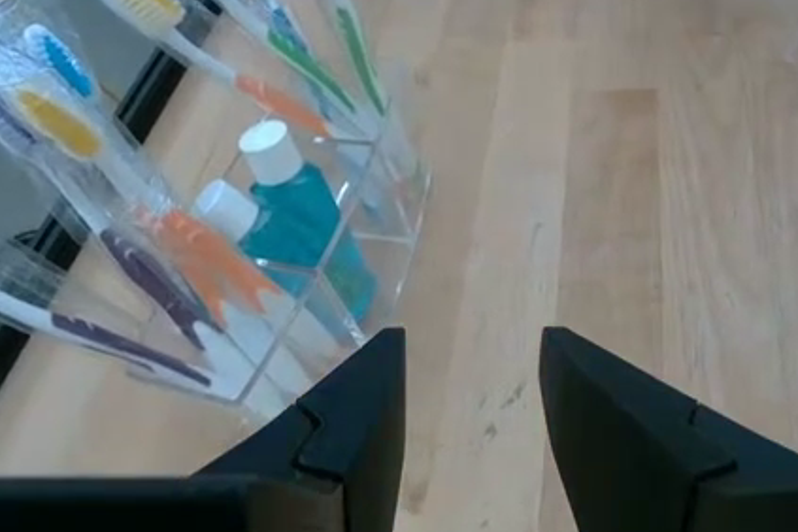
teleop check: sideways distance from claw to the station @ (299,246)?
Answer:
Just about 5.9 cm to the left.
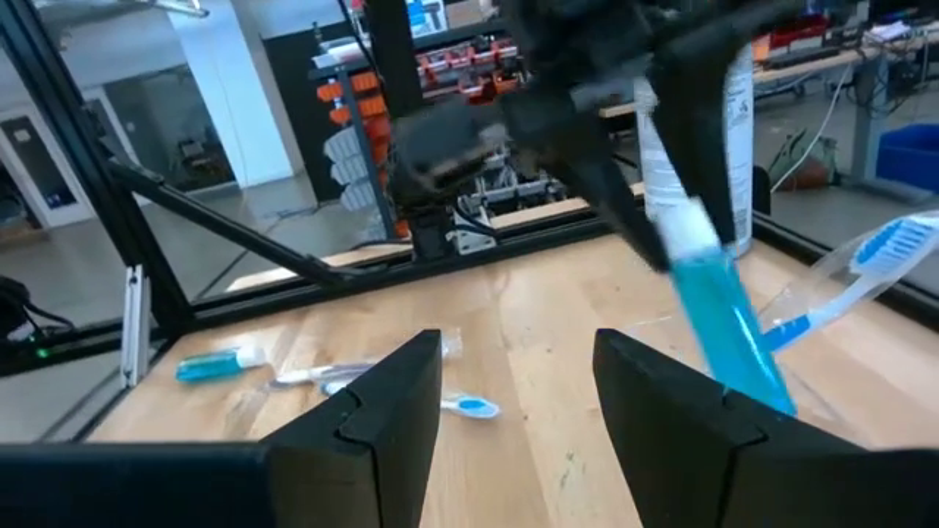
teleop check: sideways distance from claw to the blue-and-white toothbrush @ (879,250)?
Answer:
Just about 15.6 cm to the right.
